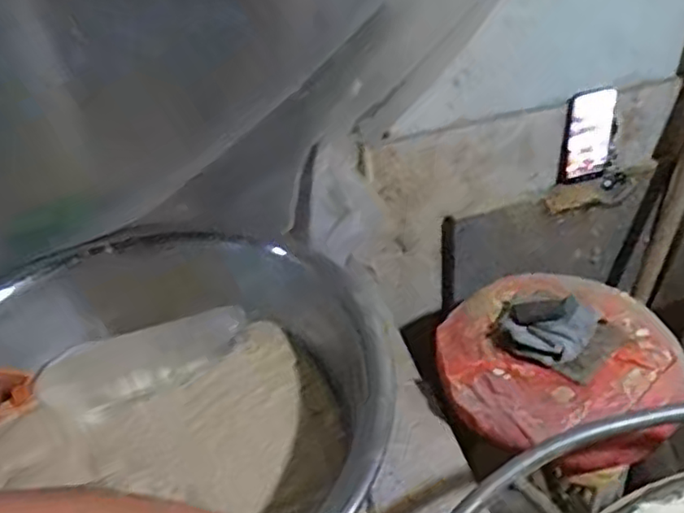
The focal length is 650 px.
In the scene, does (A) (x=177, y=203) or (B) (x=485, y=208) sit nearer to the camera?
(A) (x=177, y=203)

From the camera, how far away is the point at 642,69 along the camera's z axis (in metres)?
1.041

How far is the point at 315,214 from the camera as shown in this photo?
96.6 cm

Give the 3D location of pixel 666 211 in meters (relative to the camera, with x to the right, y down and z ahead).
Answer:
(0.591, -0.081, 1.179)

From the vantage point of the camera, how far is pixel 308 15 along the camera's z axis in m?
0.840

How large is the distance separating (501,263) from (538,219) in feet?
0.326

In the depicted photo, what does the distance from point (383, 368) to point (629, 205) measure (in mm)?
682

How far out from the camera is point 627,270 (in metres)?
1.260

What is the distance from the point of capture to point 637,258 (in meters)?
1.249

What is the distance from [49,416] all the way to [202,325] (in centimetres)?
24.5

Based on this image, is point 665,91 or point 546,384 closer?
point 546,384

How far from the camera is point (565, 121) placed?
1040 millimetres

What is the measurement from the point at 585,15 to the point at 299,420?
27.70 inches

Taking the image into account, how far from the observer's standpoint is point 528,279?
3.202ft

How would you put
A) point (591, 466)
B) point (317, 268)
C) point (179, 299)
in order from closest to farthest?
point (591, 466)
point (317, 268)
point (179, 299)

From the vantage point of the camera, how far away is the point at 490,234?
1127 millimetres

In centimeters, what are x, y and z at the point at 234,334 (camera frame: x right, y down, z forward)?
(-15.7, 11.4, 95.0)

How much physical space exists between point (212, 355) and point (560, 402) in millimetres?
486

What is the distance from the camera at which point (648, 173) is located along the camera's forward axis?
1.150m

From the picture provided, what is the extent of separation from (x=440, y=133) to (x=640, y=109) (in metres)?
0.361

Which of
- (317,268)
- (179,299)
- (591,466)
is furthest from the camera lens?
(179,299)

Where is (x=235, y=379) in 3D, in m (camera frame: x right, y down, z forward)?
(-0.148, 0.170, 0.899)
